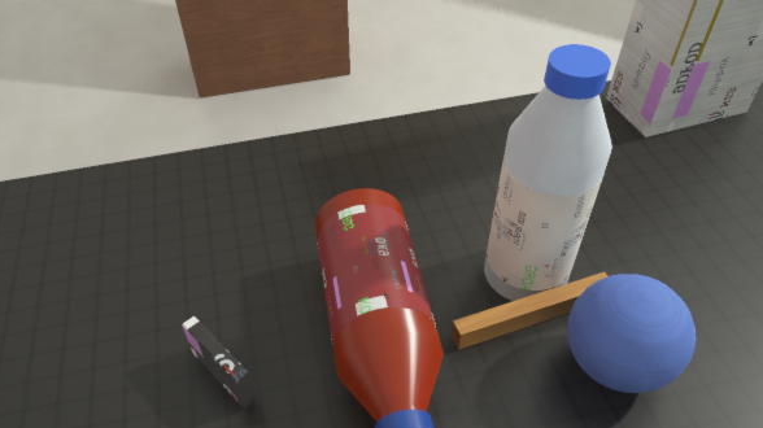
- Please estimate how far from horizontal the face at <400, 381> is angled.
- approx. 28°
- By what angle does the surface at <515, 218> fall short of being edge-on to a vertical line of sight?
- approx. 0°
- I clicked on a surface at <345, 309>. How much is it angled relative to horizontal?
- approx. 44°
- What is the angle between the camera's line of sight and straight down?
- approx. 45°
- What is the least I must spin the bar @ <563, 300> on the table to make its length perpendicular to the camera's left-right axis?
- approx. 69°
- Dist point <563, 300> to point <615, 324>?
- approx. 7 cm
